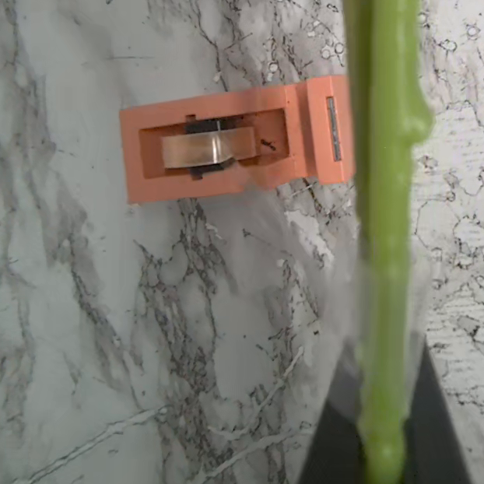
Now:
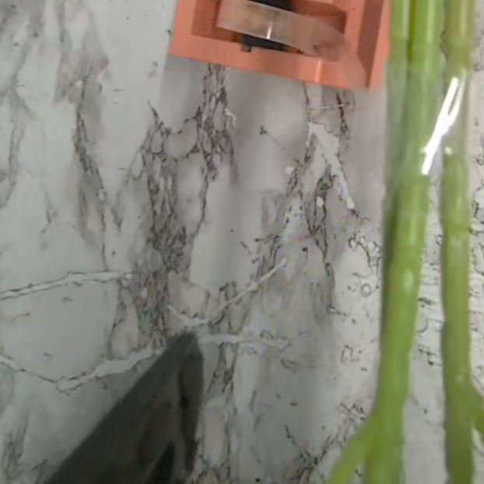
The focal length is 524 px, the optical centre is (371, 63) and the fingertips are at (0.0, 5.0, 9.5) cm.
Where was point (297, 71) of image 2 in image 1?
[252, 180]
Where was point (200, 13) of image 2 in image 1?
[147, 156]
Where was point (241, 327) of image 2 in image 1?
[280, 426]
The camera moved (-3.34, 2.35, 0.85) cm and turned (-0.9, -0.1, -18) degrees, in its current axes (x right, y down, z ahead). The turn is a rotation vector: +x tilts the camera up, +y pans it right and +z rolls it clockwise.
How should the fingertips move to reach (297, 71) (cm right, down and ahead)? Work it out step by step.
Match in image 1: (252, 180)
Lens distortion: small
Corrected for the turn = (252, 180) rotated by (0.9, 0.1, 18) degrees = (224, 129)
Parallax in x = 224 − 297 = -73 px
Pixels from centre = 224 − 371 = -147 px
Depth = (focal length × move right − pixels from centre × move ahead) ÷ parallax = (524 × (-3.34) − (-147) × 0.85) ÷ (-73) = (-1750.16 − (-124.95)) ÷ (-73) = -1625.21 ÷ (-73) = 22.3 cm
Right of the camera = (x − centre x) × depth ÷ focal length = (297 − 371) × 22.3 ÷ 524 = -3.1 cm
Down from the camera = (y − centre y) × depth ÷ focal length = (71 − 63) × 22.3 ÷ 524 = 0.3 cm
From the fingertips = (right, down, depth) − fingertips = (-3.1, 0.3, 22.3) − (0.0, 5.0, 9.5) = (-3.1, -4.7, 12.8) cm
Between the fingers? no
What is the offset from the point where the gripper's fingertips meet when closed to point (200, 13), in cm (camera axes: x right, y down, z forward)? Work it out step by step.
Match in image 1: (147, 156)
Lens distortion: small
Corrected for the turn = (147, 156) rotated by (0.9, 0.1, 18) degrees = (132, 74)
Parallax in x = 132 − 200 = -68 px
Pixels from centre = 132 − 371 = -239 px
Depth = (focal length × move right − pixels from centre × move ahead) ÷ parallax = (524 × (-3.34) − (-239) × 0.85) ÷ (-68) = (-1750.16 − (-203.15)) ÷ (-68) = -1547.01 ÷ (-68) = 22.8 cm
Right of the camera = (x − centre x) × depth ÷ focal length = (200 − 371) × 22.8 ÷ 524 = -7.4 cm
Down from the camera = (y − centre y) × depth ÷ focal length = (13 − 63) × 22.8 ÷ 524 = -2.2 cm
From the fingertips = (right, down, depth) − fingertips = (-7.4, -2.2, 22.8) − (0.0, 5.0, 9.5) = (-7.4, -7.2, 13.3) cm
Between the fingers? no
